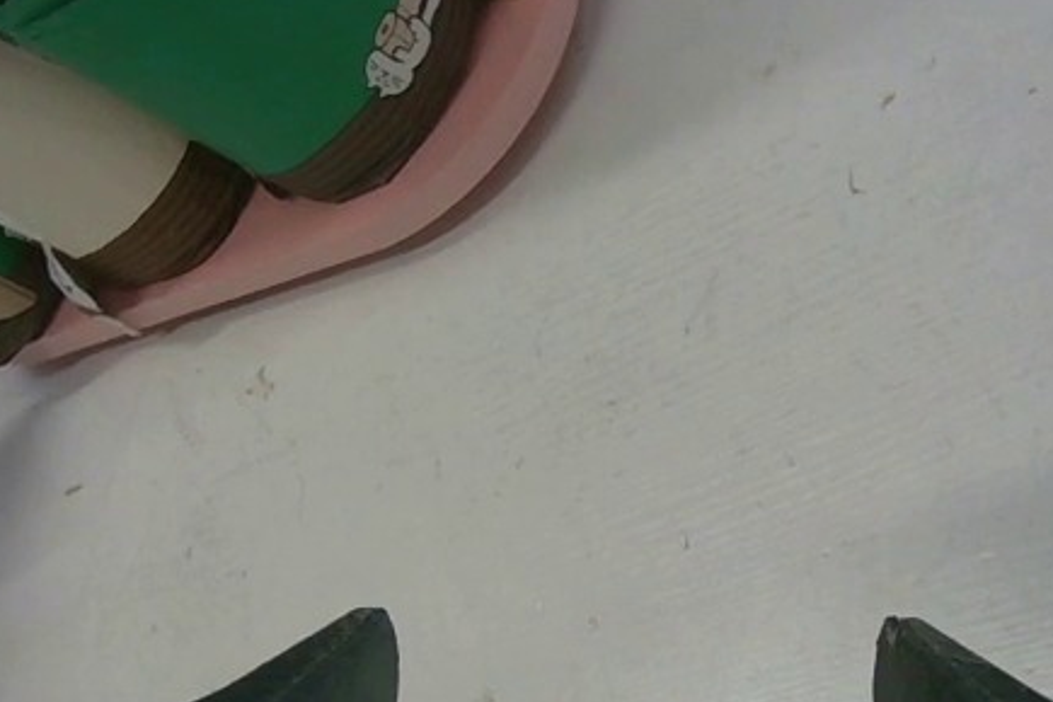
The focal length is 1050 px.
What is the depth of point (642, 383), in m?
0.33
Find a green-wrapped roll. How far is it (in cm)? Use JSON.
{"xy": [279, 35], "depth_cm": 32.3}
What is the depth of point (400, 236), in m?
0.39
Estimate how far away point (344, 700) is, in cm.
12.4
